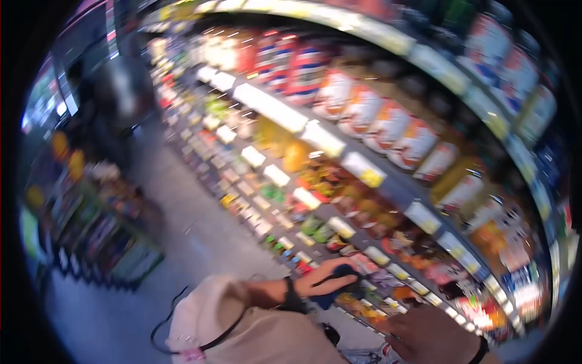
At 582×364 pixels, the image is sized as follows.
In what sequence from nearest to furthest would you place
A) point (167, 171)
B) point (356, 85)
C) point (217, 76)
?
point (356, 85) → point (217, 76) → point (167, 171)

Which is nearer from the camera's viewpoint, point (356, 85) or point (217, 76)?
point (356, 85)

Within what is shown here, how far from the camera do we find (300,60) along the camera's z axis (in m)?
0.334

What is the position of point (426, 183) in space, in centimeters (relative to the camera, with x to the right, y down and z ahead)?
(29.1, -0.6, 35.9)

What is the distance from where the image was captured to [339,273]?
0.379 meters

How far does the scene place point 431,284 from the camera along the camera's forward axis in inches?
18.28

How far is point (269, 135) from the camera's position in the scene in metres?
0.606

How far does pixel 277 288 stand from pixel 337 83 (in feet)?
1.495

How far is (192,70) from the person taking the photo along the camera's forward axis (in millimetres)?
516

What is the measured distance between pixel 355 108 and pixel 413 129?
127mm

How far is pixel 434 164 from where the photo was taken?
0.312 meters

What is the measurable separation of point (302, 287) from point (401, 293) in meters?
0.586

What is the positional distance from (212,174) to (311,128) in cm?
123.8

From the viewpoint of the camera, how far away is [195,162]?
4.799 ft

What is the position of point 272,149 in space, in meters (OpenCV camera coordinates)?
(-0.094, -0.128, 0.631)

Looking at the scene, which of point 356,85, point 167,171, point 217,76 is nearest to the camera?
point 356,85

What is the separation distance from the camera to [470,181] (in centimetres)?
24.0

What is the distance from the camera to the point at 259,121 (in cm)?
58.5

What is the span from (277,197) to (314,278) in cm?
48.7

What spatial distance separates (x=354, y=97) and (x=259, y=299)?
470 millimetres

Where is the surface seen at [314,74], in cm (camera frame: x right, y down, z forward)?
(3.0, -23.9, 34.8)
